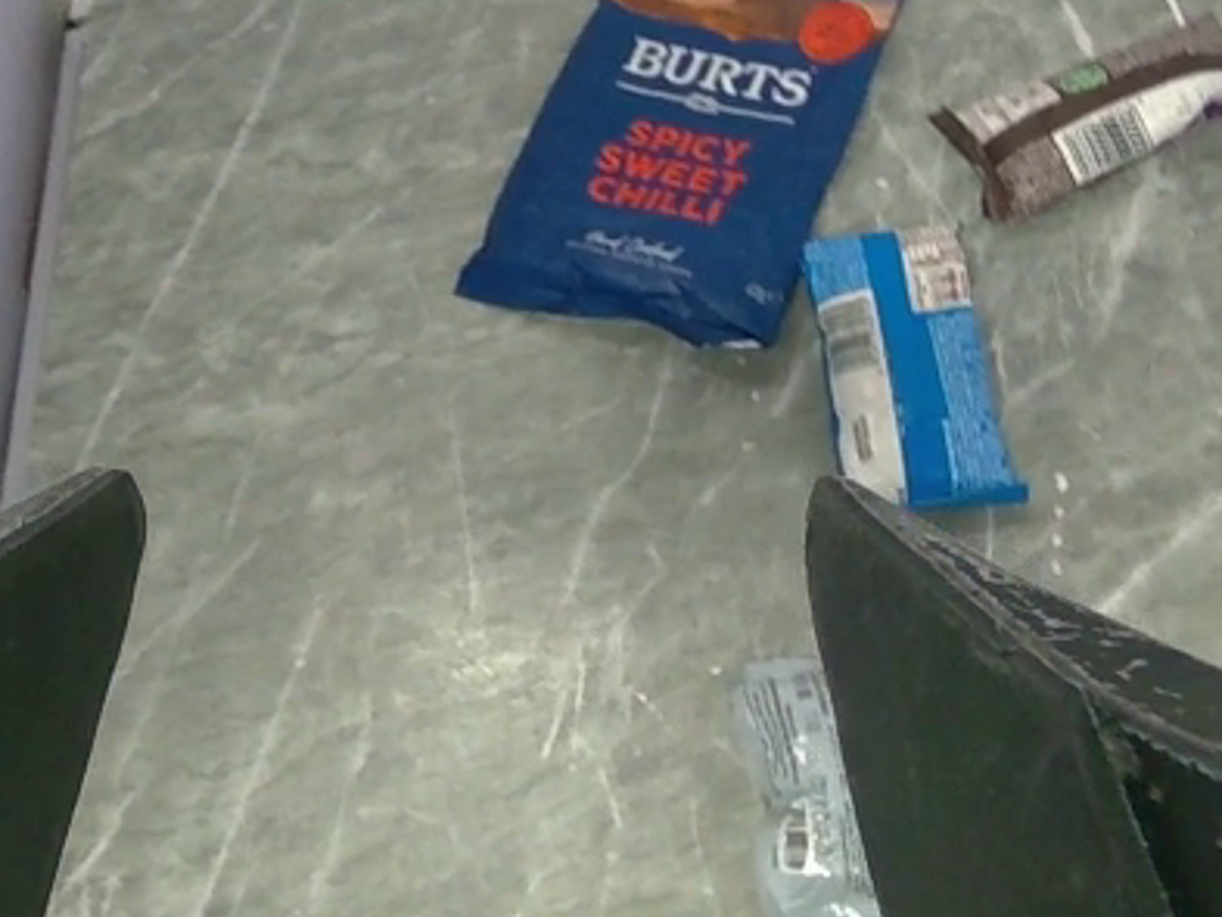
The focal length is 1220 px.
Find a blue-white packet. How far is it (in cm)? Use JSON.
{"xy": [915, 430], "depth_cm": 42.2}
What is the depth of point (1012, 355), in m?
0.45
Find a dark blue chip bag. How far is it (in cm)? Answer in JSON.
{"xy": [666, 181], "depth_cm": 49.4}
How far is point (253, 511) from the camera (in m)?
0.48
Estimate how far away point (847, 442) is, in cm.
43.0
